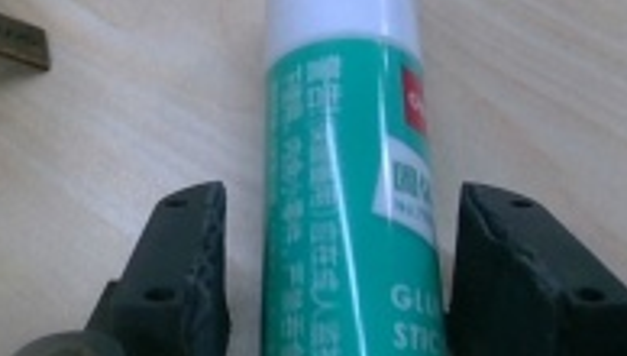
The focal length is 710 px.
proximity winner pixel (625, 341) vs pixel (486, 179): pixel (625, 341)
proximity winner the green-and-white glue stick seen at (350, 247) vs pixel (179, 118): the green-and-white glue stick seen at (350, 247)
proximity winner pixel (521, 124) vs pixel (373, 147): pixel (373, 147)
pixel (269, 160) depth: 99 mm
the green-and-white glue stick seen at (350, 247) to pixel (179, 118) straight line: 58 mm
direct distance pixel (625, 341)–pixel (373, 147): 39 mm
